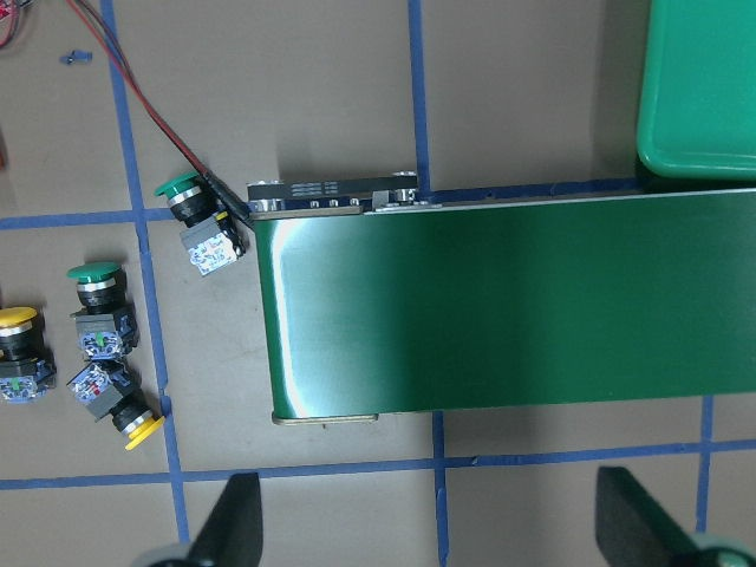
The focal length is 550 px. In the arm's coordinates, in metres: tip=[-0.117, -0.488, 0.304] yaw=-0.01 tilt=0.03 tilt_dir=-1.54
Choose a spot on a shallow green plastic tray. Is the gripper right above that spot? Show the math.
Shallow green plastic tray: pixel (697, 124)
Going straight down, the gripper lands at: (400, 316)
Gap right in the picture: about 0.242 m
Gap up in the picture: about 0.139 m
Picture right, in the arm's axes = (cos(yaw), sin(yaw)) = (cos(-0.01), sin(-0.01)) = (1.000, -0.010)
Picture up, in the arm's axes = (-sin(yaw), cos(yaw)) = (0.010, 1.000)
Move = gap right * picture right + gap up * picture up = 0.242 * (1.000, -0.010) + 0.139 * (0.010, 1.000) = (0.243, 0.137) m
Goal = tip + move = (-0.117, -0.488) + (0.243, 0.137) = (0.126, -0.351) m
Distance to move = sqrt(0.243^2 + 0.137^2) = 0.279 m
Lined up (within 0.02 m)? 0.279 >= 0.02, so no
